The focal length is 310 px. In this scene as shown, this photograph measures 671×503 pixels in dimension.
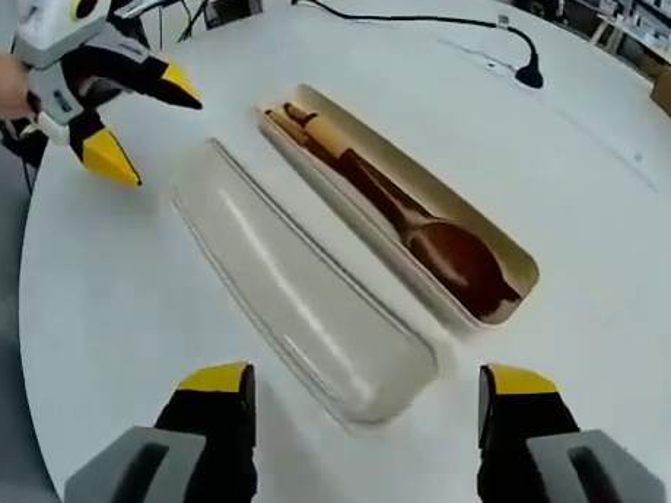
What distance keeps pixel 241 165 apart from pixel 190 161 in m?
0.053

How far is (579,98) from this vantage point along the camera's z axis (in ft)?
0.900

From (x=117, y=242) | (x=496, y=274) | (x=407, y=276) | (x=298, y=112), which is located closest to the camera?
(x=496, y=274)

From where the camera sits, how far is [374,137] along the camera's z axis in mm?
192

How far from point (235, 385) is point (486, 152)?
9.08 inches

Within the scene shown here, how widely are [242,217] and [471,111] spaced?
0.730ft

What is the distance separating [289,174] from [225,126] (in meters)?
0.101

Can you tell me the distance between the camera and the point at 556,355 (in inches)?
5.09

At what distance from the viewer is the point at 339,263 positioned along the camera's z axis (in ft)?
0.559

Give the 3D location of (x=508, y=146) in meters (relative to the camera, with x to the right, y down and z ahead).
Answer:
(0.144, -0.087, 0.218)

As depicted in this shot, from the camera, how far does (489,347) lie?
13.8cm

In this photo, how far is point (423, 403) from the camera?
0.127 m

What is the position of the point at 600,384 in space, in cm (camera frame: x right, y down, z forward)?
(14.7, 8.0, 11.4)

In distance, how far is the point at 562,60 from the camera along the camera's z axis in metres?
0.351

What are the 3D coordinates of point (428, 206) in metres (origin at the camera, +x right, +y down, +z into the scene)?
(0.053, -0.026, 0.169)

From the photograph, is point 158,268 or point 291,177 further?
point 291,177

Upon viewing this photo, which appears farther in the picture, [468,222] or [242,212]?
[242,212]

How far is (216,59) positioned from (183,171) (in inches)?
10.14

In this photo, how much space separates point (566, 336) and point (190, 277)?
222mm

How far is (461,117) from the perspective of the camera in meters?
0.240

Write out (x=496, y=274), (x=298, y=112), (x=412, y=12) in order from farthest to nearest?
(x=412, y=12), (x=298, y=112), (x=496, y=274)

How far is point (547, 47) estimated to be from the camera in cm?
38.3
